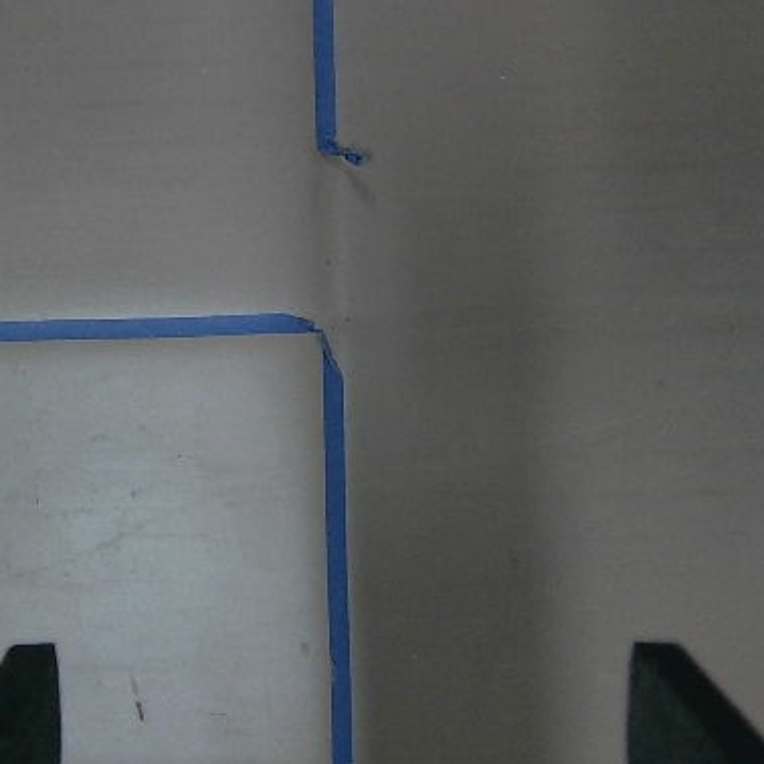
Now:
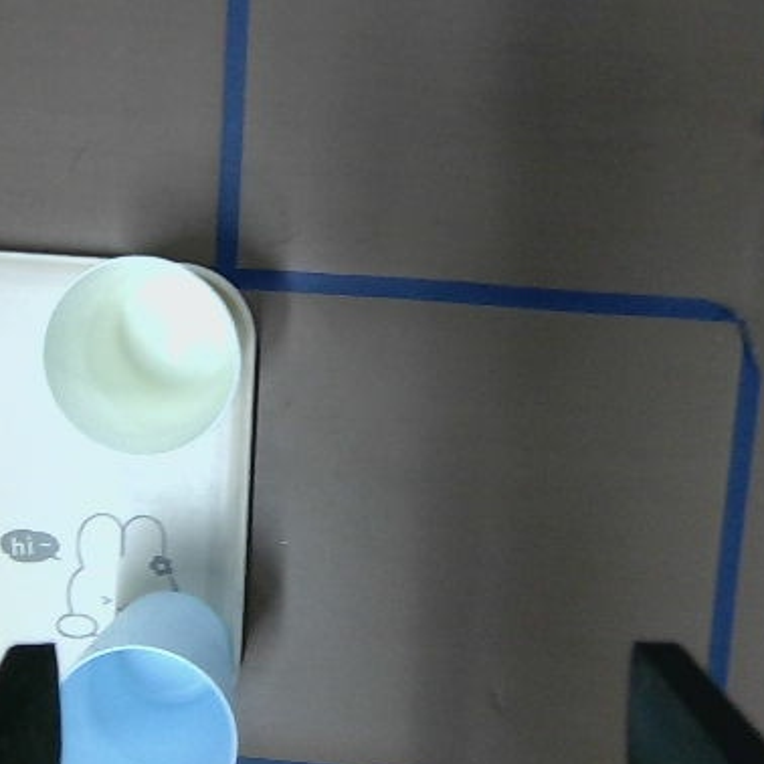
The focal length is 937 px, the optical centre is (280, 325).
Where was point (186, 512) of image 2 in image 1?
out of view
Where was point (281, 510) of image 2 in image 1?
out of view
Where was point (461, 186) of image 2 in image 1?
[57, 234]
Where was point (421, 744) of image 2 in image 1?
[81, 763]
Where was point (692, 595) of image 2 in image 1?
[313, 591]
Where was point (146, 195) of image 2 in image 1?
out of view
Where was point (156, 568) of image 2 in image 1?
out of view
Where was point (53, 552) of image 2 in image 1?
out of view
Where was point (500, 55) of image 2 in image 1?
[76, 115]
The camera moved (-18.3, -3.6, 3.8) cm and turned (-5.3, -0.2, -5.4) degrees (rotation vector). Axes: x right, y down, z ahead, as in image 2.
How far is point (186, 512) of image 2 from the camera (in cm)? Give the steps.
In image 1: out of view, so can't triangulate
Depth ~ 44.3 cm
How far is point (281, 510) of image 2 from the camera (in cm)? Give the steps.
In image 1: out of view, so can't triangulate
Depth ~ 44.1 cm
